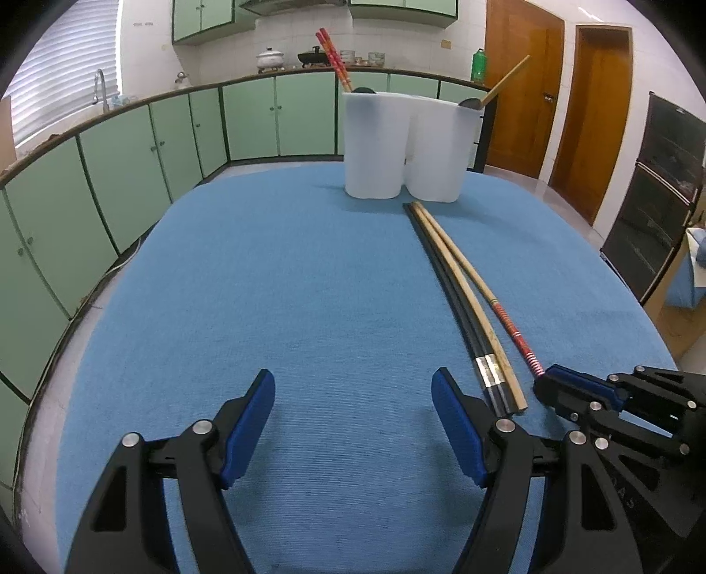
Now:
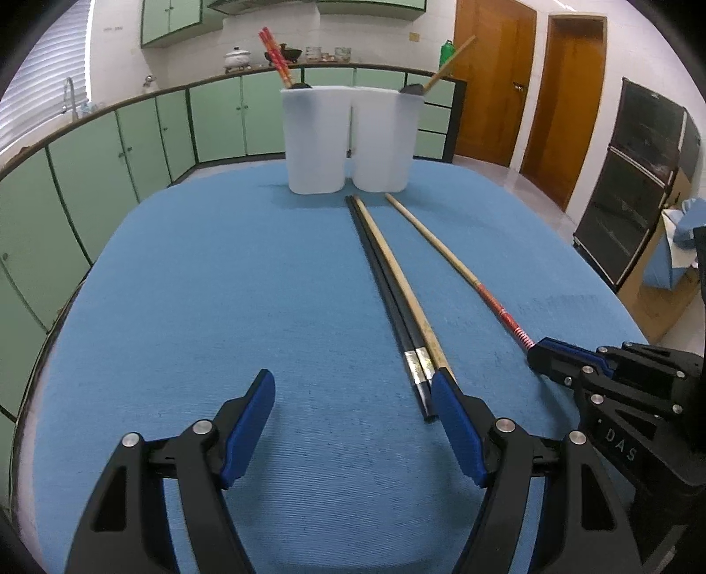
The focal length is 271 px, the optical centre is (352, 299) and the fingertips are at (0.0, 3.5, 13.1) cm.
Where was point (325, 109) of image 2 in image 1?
[388, 116]
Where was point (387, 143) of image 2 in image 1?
[445, 154]
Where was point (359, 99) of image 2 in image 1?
[420, 108]
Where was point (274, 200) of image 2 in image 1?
[331, 202]
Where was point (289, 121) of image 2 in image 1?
[351, 125]
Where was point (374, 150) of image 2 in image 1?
[431, 160]
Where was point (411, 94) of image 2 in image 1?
[469, 108]
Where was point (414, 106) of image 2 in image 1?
[472, 119]
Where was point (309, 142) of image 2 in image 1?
[371, 147]
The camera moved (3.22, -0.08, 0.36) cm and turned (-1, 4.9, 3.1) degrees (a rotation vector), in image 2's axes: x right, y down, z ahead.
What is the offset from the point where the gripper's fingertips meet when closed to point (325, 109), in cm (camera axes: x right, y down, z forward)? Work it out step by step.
In image 1: (388, 116)
Lens distortion: too large to triangulate
Estimated depth ≈ 21.0 cm
Right of the camera ≈ -2.6 cm
Down from the camera ≈ -18.0 cm
Offset = (right, down, depth) - fingertips = (-2.6, -18.0, 21.0) - (0.0, 3.5, 13.1) = (-2.6, -21.5, 7.9) cm
Between the fingers? no
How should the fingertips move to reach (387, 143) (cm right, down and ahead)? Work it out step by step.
In image 1: (445, 154)
Lens distortion: too large to triangulate
Estimated depth ≈ 24.9 cm
Right of the camera ≈ 3.7 cm
Down from the camera ≈ -16.4 cm
Offset = (right, down, depth) - fingertips = (3.7, -16.4, 24.9) - (0.0, 3.5, 13.1) = (3.7, -19.9, 11.8) cm
Between the fingers? no
